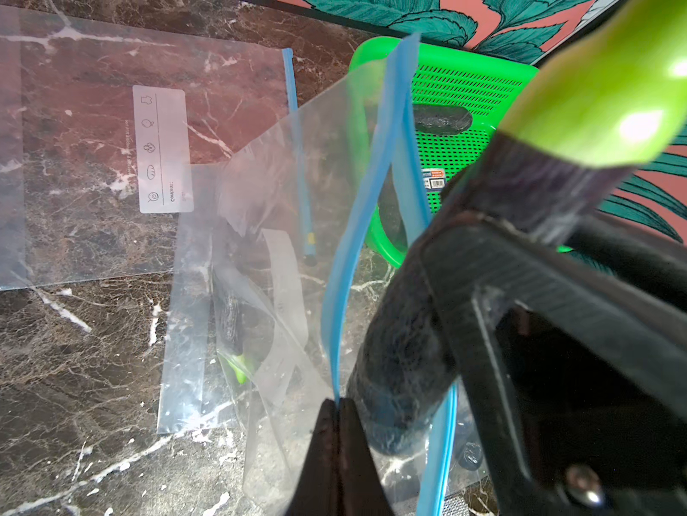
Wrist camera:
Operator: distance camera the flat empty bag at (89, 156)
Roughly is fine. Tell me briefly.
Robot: 29 centimeters.
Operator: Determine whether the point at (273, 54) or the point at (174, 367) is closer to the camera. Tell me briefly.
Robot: the point at (174, 367)
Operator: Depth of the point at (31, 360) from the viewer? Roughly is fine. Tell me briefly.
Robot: 26 centimeters or so.
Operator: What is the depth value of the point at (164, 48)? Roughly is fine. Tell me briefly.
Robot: About 34 centimeters from the camera.
